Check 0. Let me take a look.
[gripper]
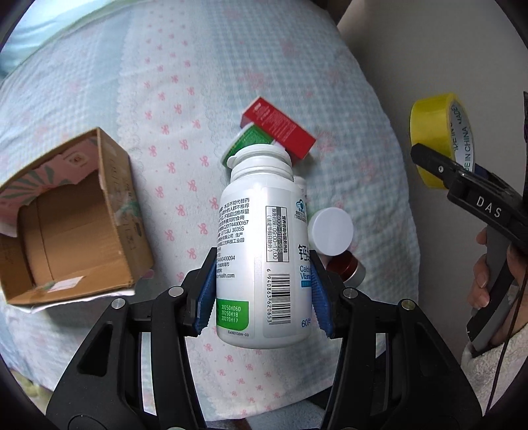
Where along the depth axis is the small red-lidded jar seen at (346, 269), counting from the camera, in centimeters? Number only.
28.9
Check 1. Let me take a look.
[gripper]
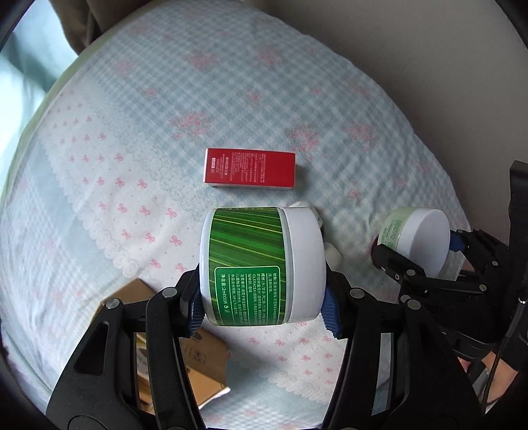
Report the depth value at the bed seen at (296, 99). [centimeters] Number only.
27.4
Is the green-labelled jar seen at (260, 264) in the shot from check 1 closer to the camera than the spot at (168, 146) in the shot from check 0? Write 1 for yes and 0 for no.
1
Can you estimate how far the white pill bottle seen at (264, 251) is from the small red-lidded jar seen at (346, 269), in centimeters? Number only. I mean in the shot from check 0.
25.2
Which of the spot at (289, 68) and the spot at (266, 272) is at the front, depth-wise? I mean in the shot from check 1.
spot at (266, 272)
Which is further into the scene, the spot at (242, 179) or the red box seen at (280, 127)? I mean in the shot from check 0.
red box seen at (280, 127)
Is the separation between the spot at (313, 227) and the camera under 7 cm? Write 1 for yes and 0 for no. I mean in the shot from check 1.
0
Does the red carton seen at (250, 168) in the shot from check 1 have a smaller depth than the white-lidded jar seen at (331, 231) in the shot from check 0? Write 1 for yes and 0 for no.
1
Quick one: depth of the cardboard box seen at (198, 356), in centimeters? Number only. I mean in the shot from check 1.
17.9
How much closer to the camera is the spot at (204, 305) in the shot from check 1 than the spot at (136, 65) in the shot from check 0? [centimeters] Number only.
18.5
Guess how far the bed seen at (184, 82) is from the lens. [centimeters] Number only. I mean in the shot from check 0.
29.4
